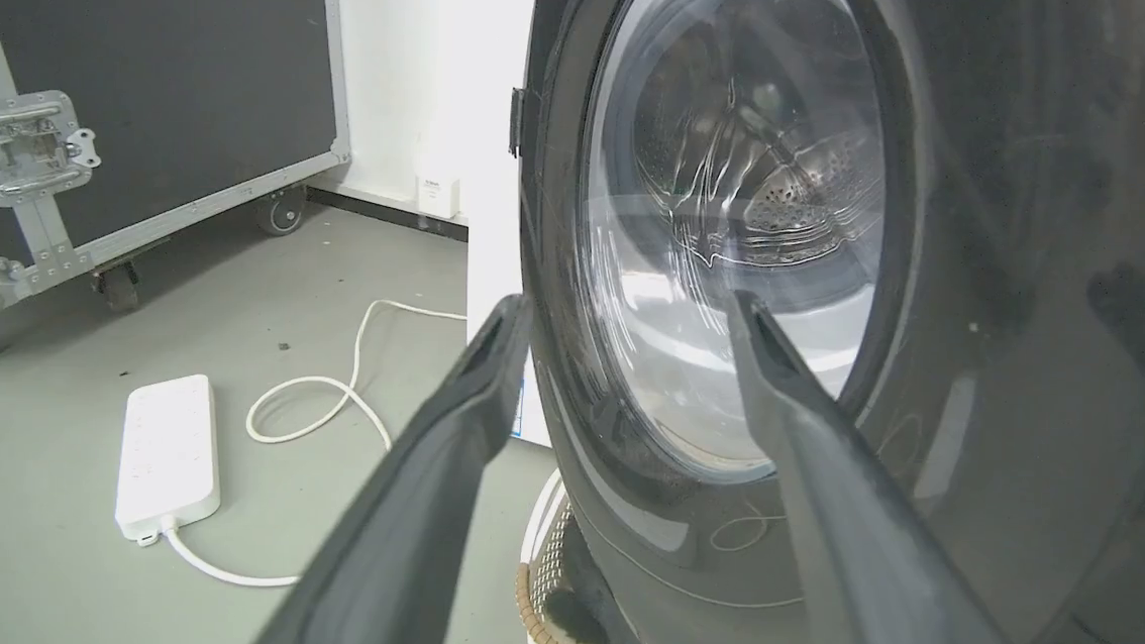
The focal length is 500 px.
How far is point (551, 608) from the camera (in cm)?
50.8
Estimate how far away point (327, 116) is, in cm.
109.0
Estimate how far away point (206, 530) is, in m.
0.541
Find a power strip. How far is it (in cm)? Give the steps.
Position in the image: (168, 480)
Opposite edges: (120, 464), (215, 456)
Size in pixels = sqrt((215 - 120)^2 + (464 - 456)^2) = 95 px
Real size ≈ 10.8 cm
Depth = focal length * real size / size in pixels = 500 * 10.8 / 95 = 56.8 cm
